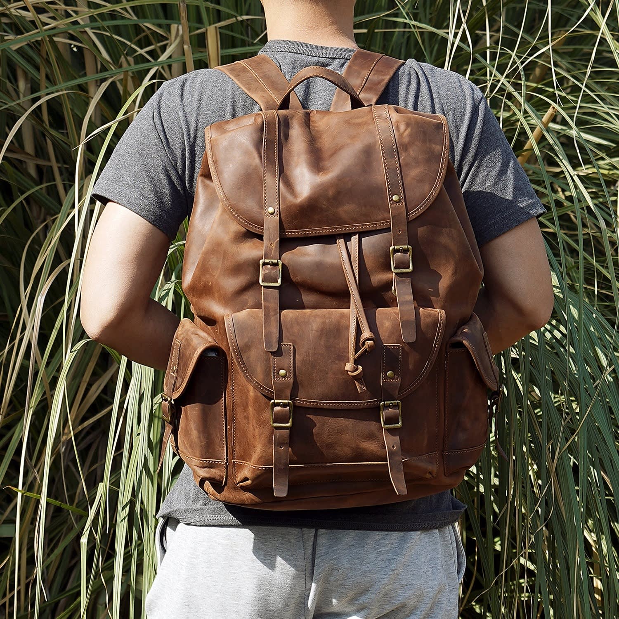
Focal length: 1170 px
Across, is the brown leather backpack bigger than 0.2 m? Yes or no? -> yes
Straight-line distance, the brown leather backpack seen at 329,304 to the leather flap seen at 326,168? -> about 0.15 m
the depth at the brown leather backpack? -> about 1.28 m
Longest visible extent of the leather flap seen at 326,168? -> about 0.26 m
